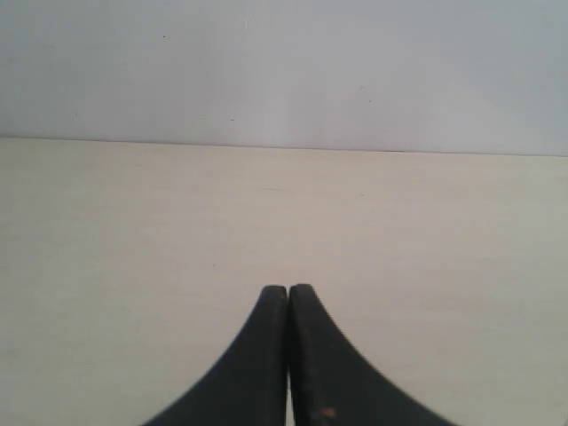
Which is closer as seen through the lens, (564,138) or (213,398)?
(213,398)

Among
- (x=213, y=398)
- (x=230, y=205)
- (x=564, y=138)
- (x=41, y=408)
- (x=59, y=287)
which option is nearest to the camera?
(x=213, y=398)

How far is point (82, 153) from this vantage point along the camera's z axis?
2.191 ft

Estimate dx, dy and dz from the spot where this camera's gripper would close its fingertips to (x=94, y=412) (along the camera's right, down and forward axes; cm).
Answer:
(-13.1, 11.5, 18.3)

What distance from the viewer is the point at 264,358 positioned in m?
0.081

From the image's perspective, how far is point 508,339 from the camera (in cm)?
36.3

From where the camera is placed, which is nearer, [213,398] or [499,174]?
[213,398]

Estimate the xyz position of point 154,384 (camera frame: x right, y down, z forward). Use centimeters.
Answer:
(-9.4, 13.8, 32.2)

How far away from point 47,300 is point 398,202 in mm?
398

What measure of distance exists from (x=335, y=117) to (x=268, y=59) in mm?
130

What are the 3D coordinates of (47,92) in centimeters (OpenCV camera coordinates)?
(-35.7, -15.7, 67.0)

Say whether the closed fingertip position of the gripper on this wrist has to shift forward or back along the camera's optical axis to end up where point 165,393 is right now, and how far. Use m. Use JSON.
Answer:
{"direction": "forward", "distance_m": 0.196}

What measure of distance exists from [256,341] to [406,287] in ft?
1.160

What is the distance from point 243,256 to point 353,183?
21.2 cm

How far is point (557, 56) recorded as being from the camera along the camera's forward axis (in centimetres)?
58.6

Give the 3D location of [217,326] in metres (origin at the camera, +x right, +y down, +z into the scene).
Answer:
(-0.055, 0.110, 0.371)

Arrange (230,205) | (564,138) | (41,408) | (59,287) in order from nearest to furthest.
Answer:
1. (41,408)
2. (59,287)
3. (230,205)
4. (564,138)

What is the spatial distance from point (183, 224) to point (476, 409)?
1.108 ft

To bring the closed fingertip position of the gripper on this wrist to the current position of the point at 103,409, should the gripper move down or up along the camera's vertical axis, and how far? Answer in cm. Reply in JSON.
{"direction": "down", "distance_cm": 11.4}

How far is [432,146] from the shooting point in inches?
26.35

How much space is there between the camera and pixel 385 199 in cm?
55.6

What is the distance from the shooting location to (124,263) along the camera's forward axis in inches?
17.40

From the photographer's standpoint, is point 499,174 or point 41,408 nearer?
point 41,408

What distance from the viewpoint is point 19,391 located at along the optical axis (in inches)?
12.43

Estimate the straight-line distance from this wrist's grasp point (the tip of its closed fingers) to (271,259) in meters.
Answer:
0.329

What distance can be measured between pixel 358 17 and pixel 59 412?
53.3 centimetres

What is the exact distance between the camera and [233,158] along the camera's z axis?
25.88 inches
